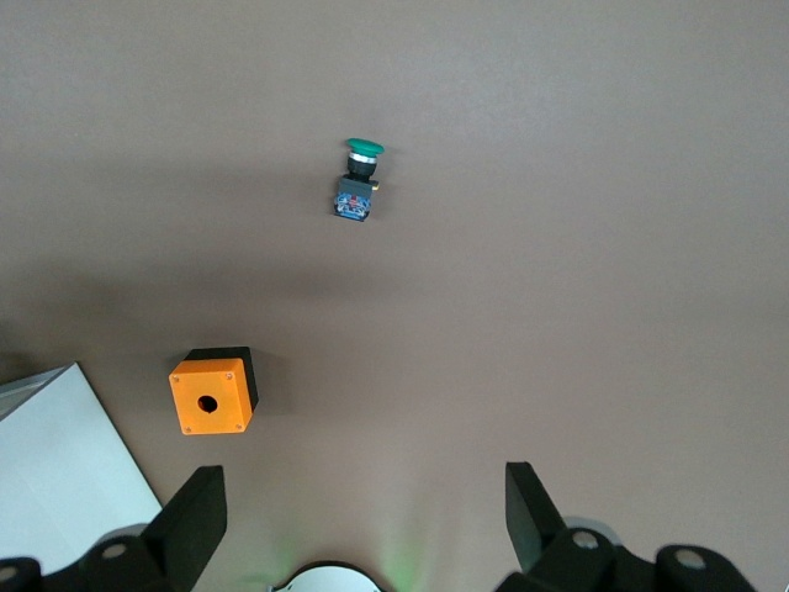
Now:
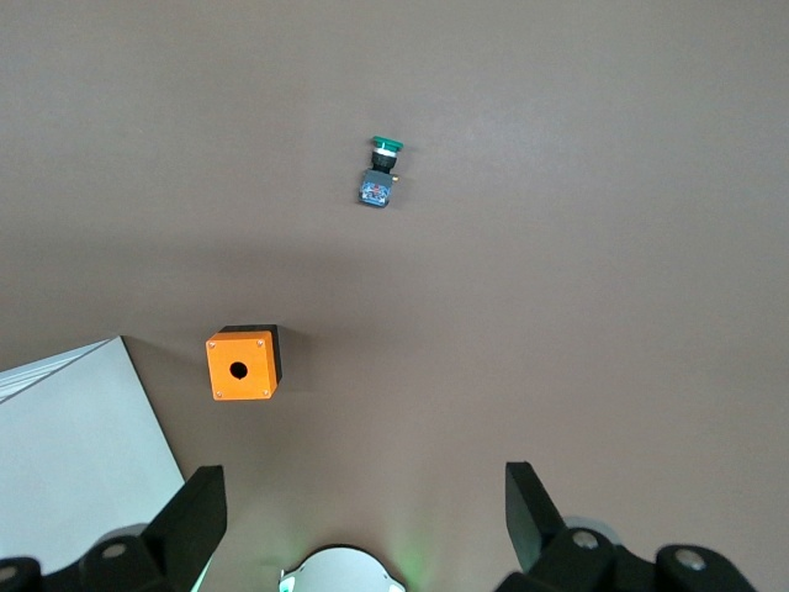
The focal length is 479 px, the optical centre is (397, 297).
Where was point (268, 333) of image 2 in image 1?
[238, 361]
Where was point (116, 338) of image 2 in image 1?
[73, 365]
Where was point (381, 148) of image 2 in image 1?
[358, 154]
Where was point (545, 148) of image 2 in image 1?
[548, 148]
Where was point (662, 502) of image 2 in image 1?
[662, 513]
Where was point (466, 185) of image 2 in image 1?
[457, 191]
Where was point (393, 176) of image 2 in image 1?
[373, 185]
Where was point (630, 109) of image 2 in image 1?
[648, 100]
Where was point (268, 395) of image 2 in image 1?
[241, 428]
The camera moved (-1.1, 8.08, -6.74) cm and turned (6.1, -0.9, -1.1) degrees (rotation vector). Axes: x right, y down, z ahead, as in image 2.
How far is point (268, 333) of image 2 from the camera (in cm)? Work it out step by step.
In image 1: (238, 361)
Lens distortion: small
Without the rotation = (238, 361) rotated by (-6.1, 0.9, 1.1) degrees = (242, 410)
Disparity in y = 410 - 333 = 77 px
Pixels from centre = 410 - 297 = 113 px
Depth = (focal length * move down - pixels from centre * move ahead) / disparity = (479 * 8.08 - 113 * (-6.74)) / 77 = (3870.32 - (-761.62)) / 77 = 4631.94 / 77 = 60.2 cm
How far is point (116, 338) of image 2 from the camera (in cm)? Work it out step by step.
In image 1: (73, 365)
Lens distortion: small
Without the rotation = (73, 365) rotated by (-6.1, 0.9, 1.1) degrees = (76, 411)
Disparity in y = 411 - 338 = 73 px
Pixels from centre = 411 - 297 = 114 px
Depth = (focal length * move down - pixels from centre * move ahead) / disparity = (479 * 8.08 - 114 * (-6.74)) / 73 = (3870.32 - (-768.36)) / 73 = 4638.68 / 73 = 63.5 cm
